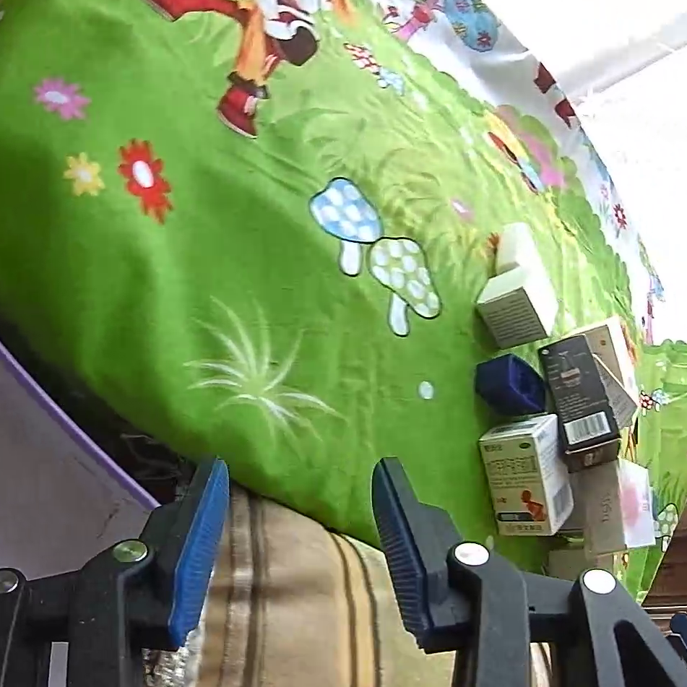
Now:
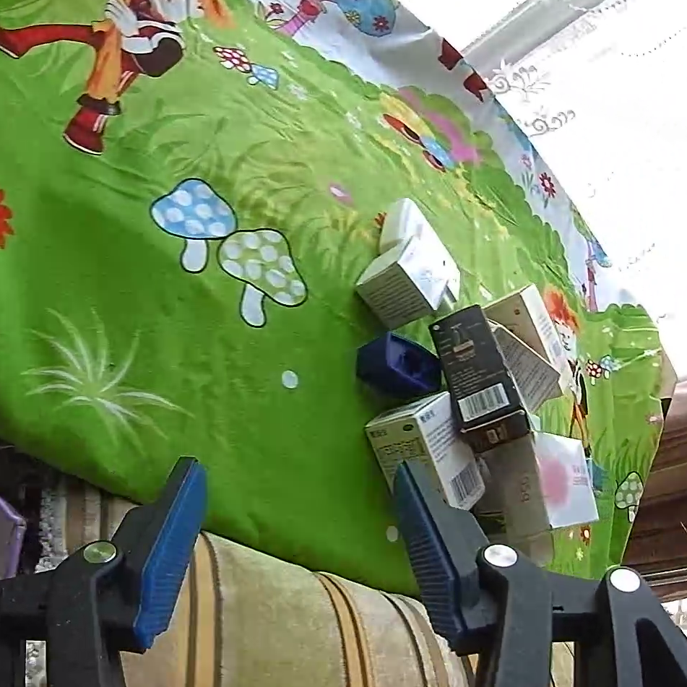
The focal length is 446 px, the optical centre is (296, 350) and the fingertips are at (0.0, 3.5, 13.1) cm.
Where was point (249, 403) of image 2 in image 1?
[393, 411]
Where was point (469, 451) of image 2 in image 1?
[565, 471]
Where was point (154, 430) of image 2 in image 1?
[313, 433]
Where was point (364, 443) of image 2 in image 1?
[477, 456]
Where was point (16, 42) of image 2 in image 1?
[171, 4]
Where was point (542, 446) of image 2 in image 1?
[623, 471]
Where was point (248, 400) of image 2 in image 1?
[392, 408]
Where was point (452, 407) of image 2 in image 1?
[559, 429]
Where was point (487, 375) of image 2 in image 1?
[591, 402]
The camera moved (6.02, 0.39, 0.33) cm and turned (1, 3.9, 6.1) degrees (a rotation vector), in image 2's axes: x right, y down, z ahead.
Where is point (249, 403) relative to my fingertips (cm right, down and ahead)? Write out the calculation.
Match in image 1: (393, 411)
Lens distortion: small
Corrected for the turn = (393, 411) rotated by (-1, -3.9, -6.1) degrees = (368, 409)
Disparity in x = 368 − 249 = 119 px
Pixels from centre = 368 − 296 = 72 px
Depth = (focal length × move right − pixels from centre × move ahead) / disparity = (446 × 6.02 − 72 × 0.33) / 119 = (2684.92 − 23.76) / 119 = 2661.16 / 119 = 22.4 cm
Right of the camera = (x − centre x) × depth / focal length = (249 − 296) × 22.4 / 446 = -2.4 cm
Down from the camera = (y − centre y) × depth / focal length = (403 − 350) × 22.4 / 446 = 2.7 cm
Offset = (right, down, depth) − fingertips = (-2.4, 2.7, 22.4) − (0.0, 3.5, 13.1) = (-2.4, -0.8, 9.3) cm
Between the fingers? no
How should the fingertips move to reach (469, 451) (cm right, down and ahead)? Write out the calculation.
Match in image 1: (565, 471)
Lens distortion: too large to triangulate
Depth ≈ 24.3 cm
Right of the camera ≈ 10.1 cm
Down from the camera ≈ 6.0 cm
Offset = (right, down, depth) − fingertips = (10.1, 6.0, 24.3) − (0.0, 3.5, 13.1) = (10.1, 2.5, 11.2) cm
Between the fingers? no
